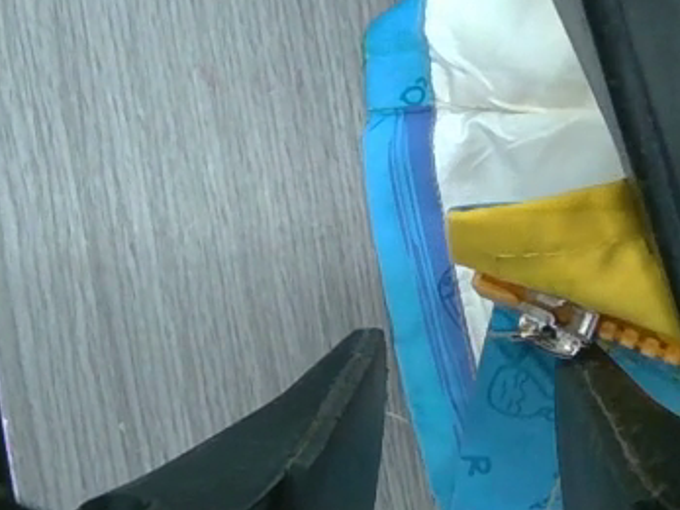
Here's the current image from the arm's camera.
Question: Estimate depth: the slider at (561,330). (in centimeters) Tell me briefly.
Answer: Looks like 12.5 cm.

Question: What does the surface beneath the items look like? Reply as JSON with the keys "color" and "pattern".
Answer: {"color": "grey", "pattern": "wood grain"}

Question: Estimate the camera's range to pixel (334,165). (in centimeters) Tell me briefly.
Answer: Somewhere near 25.0 cm.

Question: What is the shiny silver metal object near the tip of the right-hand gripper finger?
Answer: It is the metal slider of a zipper.

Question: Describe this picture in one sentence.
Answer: Dark gripper fingers are positioned over a blue, white and yellow fabric item with an orange zipper, which lies on a grey wood-grain surface.

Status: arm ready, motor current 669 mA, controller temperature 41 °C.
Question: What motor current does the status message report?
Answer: 669 mA

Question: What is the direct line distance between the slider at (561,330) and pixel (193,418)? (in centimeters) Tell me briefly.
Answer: About 15.0 cm apart.

